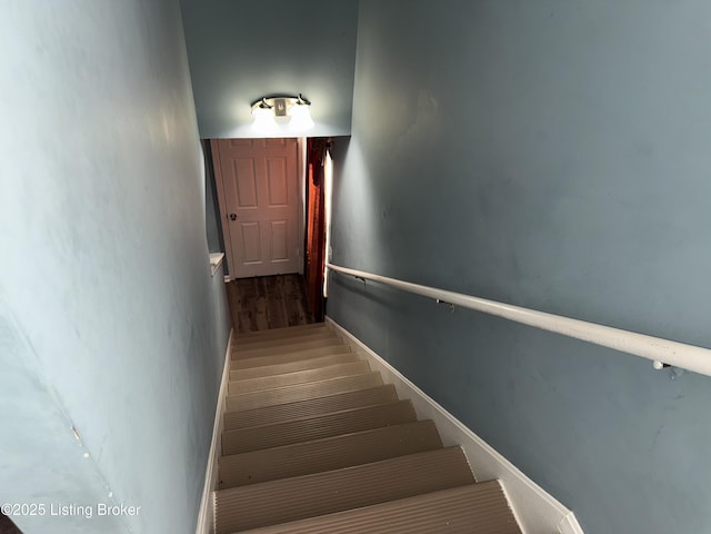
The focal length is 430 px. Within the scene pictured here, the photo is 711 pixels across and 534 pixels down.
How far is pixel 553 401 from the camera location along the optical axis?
124cm

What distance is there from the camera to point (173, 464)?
113 centimetres

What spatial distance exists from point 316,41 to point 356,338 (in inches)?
82.8

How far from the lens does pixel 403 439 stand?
1.91 meters

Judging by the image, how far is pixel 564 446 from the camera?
122 cm

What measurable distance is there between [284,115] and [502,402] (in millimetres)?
2274

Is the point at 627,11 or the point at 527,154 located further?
the point at 527,154

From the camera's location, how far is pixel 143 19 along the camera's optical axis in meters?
1.32

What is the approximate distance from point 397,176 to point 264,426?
4.63 feet

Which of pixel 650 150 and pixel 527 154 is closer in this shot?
pixel 650 150

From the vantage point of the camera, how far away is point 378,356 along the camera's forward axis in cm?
275

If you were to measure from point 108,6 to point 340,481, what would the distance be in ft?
5.30

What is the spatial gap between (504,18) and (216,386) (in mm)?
2035

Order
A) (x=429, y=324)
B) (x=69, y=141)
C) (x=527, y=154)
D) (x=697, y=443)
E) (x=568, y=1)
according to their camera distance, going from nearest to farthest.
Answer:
1. (x=69, y=141)
2. (x=697, y=443)
3. (x=568, y=1)
4. (x=527, y=154)
5. (x=429, y=324)

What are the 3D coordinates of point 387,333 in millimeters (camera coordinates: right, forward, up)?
(190, 2562, -396)

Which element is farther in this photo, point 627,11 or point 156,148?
point 156,148

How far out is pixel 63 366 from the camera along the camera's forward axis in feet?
1.90

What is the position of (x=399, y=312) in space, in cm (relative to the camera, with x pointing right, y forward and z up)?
(24, 232, -24)

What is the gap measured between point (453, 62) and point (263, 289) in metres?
4.48

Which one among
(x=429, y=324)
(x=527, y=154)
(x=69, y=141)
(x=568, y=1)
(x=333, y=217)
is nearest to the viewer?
(x=69, y=141)

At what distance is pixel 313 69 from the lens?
2.85 metres

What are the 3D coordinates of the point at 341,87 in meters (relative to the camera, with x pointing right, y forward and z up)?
(-0.10, 2.95, 1.24)

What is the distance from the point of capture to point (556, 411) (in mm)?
1236
